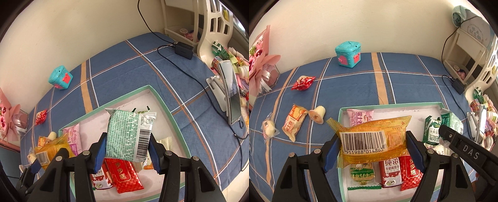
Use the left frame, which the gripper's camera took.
- Camera-to-green-and-white snack packet located at column 128, row 135 range?
- 102 mm.
- Camera-to-tray located at column 164, row 107 range?
- 185 mm.
- Camera-to-surface at column 71, row 63 range?
- 387 mm.
- Camera-to-surface at column 110, row 69 range?
- 301 mm.
